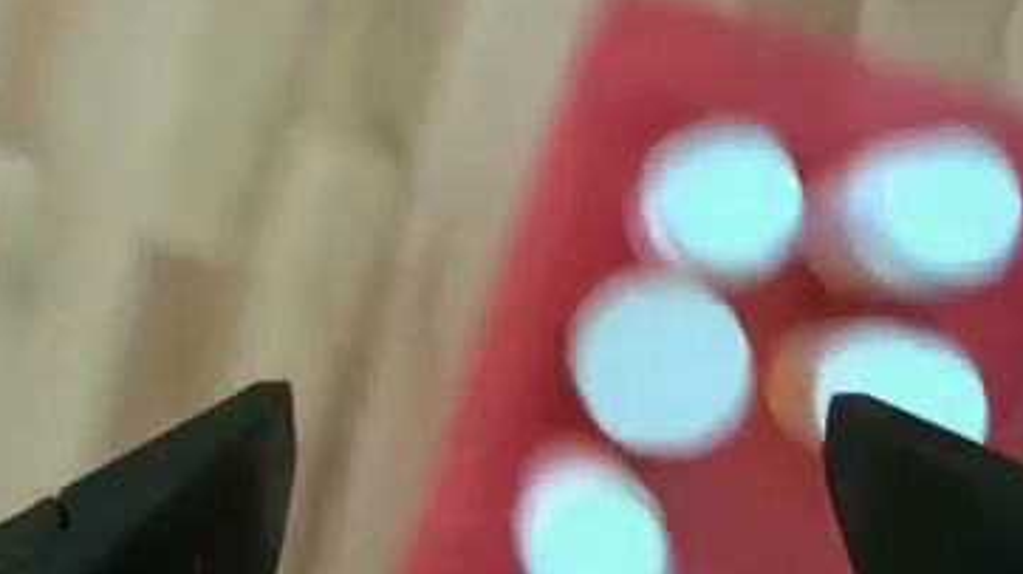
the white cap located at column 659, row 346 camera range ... 240 mm
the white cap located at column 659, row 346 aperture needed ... 46 mm
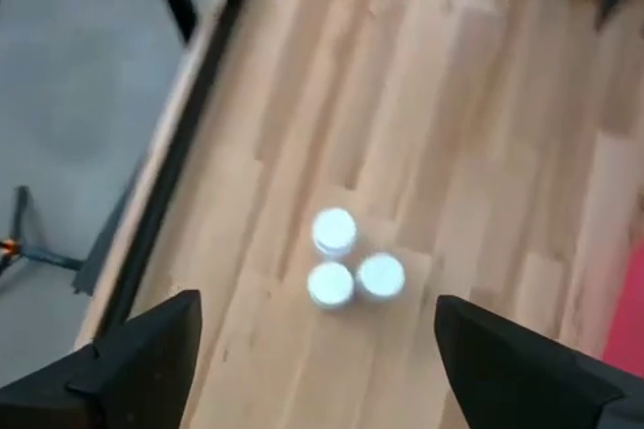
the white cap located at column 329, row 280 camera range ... 363 mm
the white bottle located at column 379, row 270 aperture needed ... 40 mm
